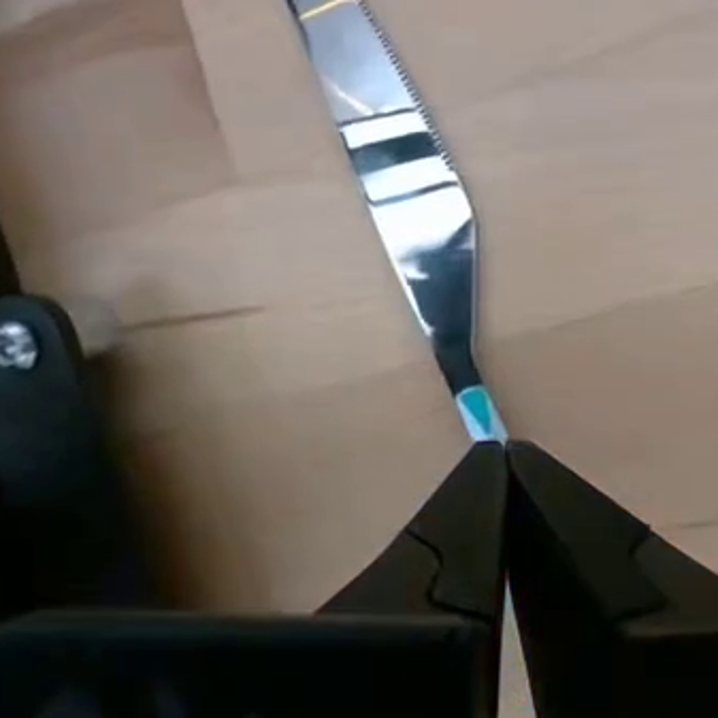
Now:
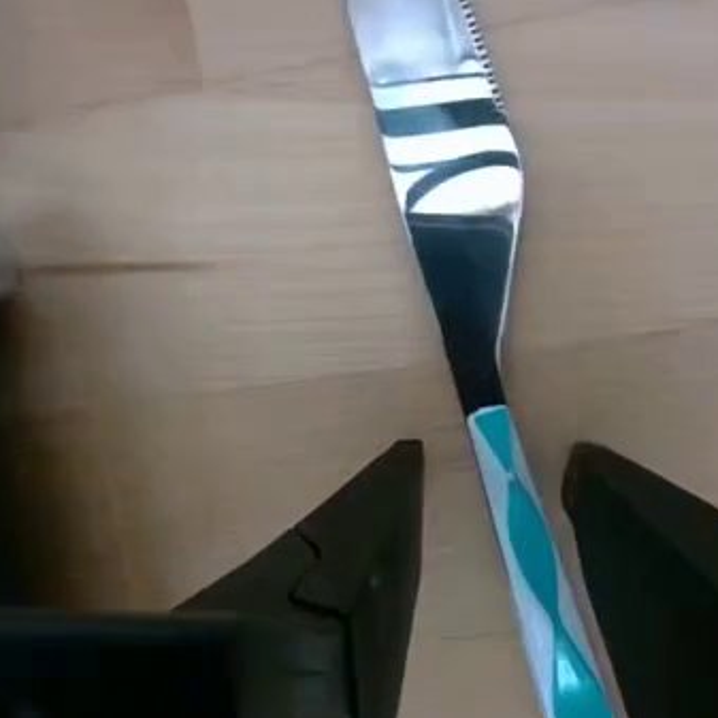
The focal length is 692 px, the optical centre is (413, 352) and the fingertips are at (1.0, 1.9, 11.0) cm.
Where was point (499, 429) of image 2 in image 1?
[479, 403]
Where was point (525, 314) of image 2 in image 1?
[490, 314]
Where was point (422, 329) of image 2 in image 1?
[417, 335]
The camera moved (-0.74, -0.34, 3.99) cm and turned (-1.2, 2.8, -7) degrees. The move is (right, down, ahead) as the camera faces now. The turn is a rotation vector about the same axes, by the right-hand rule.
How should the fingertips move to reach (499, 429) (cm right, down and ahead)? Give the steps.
In image 1: (479, 403)
Lens distortion: small
Without the rotation = (479, 403) rotated by (1.2, -2.8, 7) degrees = (439, 394)
Shift in x = 439 − 499 = -60 px
Pixels from centre = 439 − 413 = 26 px
Depth = (focal length × move right − pixels from centre × move ahead) ÷ shift = (692 × (-0.74) − 26 × 3.99) ÷ (-60) = (-512.08 − 103.74) ÷ (-60) = -615.82 ÷ (-60) = 10.3 cm
Right of the camera = (x − centre x) × depth ÷ focal length = (499 − 413) × 10.3 ÷ 692 = 1.3 cm
Down from the camera = (y − centre y) × depth ÷ focal length = (429 − 352) × 10.3 ÷ 692 = 1.1 cm
Offset = (right, down, depth) − fingertips = (1.3, 1.1, 10.3) − (1.0, 1.9, 11.0) = (0.3, -0.8, -0.7) cm
Between the fingers? yes
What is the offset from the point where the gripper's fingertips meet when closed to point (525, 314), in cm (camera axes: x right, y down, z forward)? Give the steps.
In image 1: (490, 314)
Lens distortion: small
Without the rotation = (490, 314) rotated by (1.2, -2.8, 7) degrees = (461, 307)
Shift in x = 461 − 525 = -64 px
Pixels from centre = 461 − 413 = 48 px
Depth = (focal length × move right − pixels from centre × move ahead) ÷ shift = (692 × (-0.74) − 48 × 3.99) ÷ (-64) = (-512.08 − 191.52) ÷ (-64) = -703.6 ÷ (-64) = 11.0 cm
Right of the camera = (x − centre x) × depth ÷ focal length = (525 − 413) × 11.0 ÷ 692 = 1.8 cm
Down from the camera = (y − centre y) × depth ÷ focal length = (314 − 352) × 11.0 ÷ 692 = -0.6 cm
Offset = (right, down, depth) − fingertips = (1.8, -0.6, 11.0) − (1.0, 1.9, 11.0) = (0.8, -2.5, 0.0) cm
Between the fingers? no
